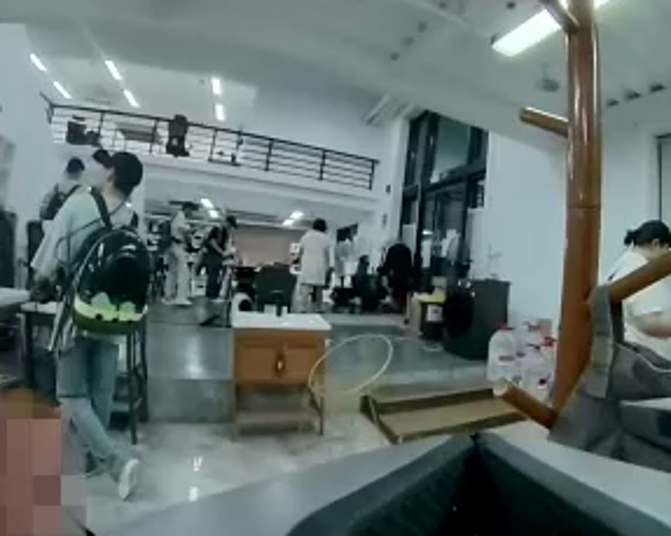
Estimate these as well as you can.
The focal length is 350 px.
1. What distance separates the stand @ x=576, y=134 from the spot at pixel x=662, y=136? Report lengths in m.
3.8
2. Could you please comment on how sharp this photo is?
The photo is rather soft and grainy, so the people and items in the background lack fine detail.
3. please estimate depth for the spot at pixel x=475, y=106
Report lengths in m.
3.3
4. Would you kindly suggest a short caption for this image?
People in a busy indoor workspace
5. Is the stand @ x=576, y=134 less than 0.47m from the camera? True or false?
true
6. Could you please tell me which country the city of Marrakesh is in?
Marrakesh is in Morocco.
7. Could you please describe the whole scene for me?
This is a large, white-walled indoor space with a railed upper level and several people standing around. A person with a backpack stands on the left, and a small wooden cabinet with a pale top sits near the middle. On the right there is a brown wooden pole with short arms and a grey item hanging from it, with a seated person in a light top behind it.
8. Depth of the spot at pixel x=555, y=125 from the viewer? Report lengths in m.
0.3
